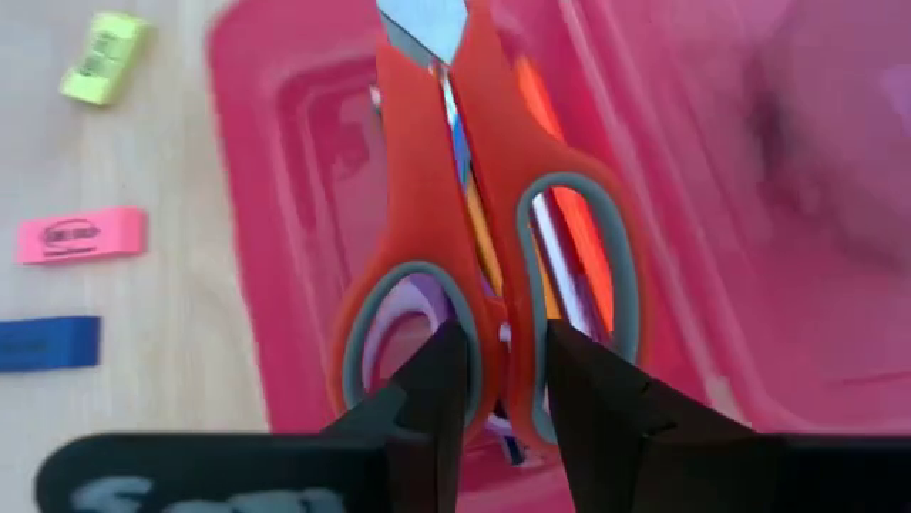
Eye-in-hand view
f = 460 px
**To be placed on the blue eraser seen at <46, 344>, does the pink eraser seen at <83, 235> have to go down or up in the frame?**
Down.

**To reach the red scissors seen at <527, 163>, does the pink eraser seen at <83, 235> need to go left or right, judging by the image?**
Right.

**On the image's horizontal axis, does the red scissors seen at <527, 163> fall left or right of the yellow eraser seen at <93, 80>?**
Right.

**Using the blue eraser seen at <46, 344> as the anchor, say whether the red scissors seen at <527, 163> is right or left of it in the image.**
Right.

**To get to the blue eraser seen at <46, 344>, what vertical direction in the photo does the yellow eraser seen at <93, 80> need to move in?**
Down.

